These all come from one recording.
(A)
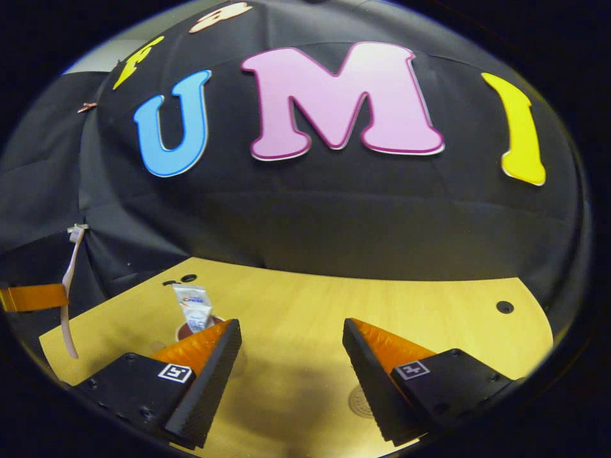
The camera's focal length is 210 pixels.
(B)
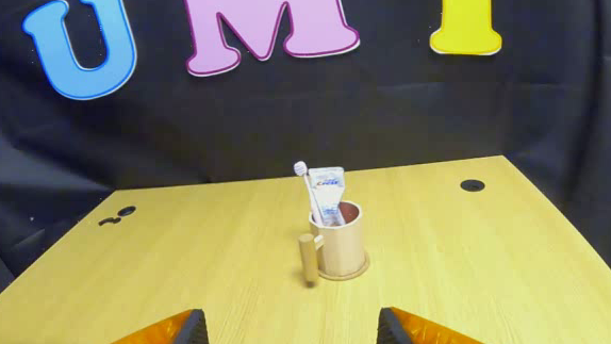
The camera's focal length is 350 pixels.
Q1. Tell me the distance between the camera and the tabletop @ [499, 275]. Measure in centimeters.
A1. ~43.3cm

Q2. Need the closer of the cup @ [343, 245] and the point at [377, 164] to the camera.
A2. the cup @ [343, 245]

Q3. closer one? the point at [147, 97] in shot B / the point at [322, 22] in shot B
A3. the point at [322, 22] in shot B

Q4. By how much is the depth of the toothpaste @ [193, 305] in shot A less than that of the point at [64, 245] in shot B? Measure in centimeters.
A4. 46.7cm

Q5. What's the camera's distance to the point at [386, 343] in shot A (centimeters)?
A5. ~9.9cm

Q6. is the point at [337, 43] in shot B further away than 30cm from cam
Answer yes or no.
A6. yes

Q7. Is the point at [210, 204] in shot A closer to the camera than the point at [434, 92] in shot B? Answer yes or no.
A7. yes

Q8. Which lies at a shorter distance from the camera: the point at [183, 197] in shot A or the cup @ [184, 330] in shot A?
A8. the cup @ [184, 330] in shot A

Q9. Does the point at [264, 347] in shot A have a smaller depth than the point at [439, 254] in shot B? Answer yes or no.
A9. yes

